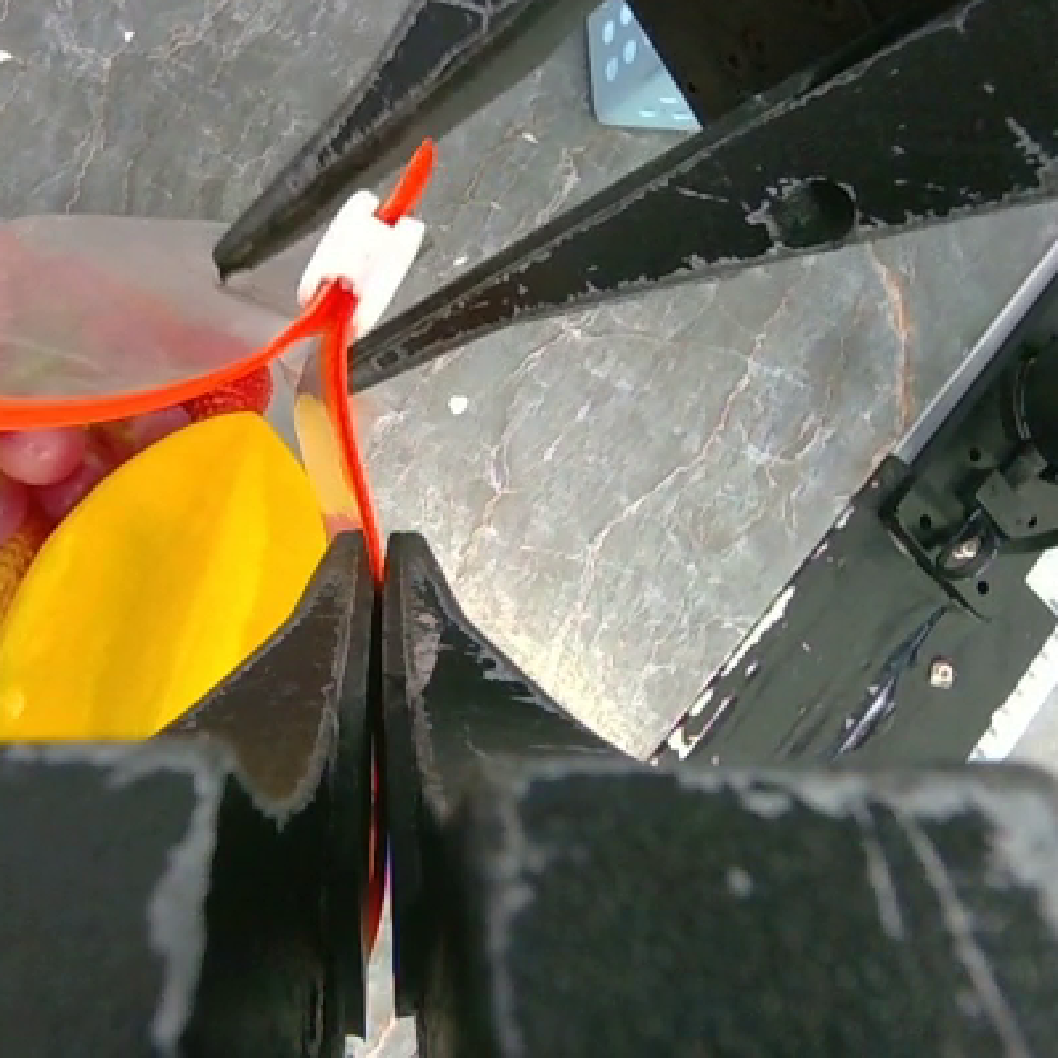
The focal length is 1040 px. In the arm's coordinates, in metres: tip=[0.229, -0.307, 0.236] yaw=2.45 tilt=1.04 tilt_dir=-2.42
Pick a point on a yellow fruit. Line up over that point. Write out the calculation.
Yellow fruit: at (194, 547)
Where the gripper would land: (222, 560)
Error right in the image ≈ -0.022 m
Error up in the image ≈ 0.003 m
Image right, in the arm's axes = (cos(yaw), sin(yaw)) = (cos(2.45), sin(2.45)) = (-0.770, 0.638)
Image up, in the arm's axes = (-sin(yaw), cos(yaw)) = (-0.638, -0.770)
Move = error right × image right + error up × image up = -0.022 × (-0.770, 0.638) + 0.003 × (-0.638, -0.770) = (0.015, -0.016) m
Goal = tip + move = (0.229, -0.307) + (0.015, -0.016) = (0.244, -0.323) m
Distance to move = √(0.015² + (-0.016)²) = 0.022 m
Lined up before the move (within 0.02 m)? 0.022 ≥ 0.02, so no
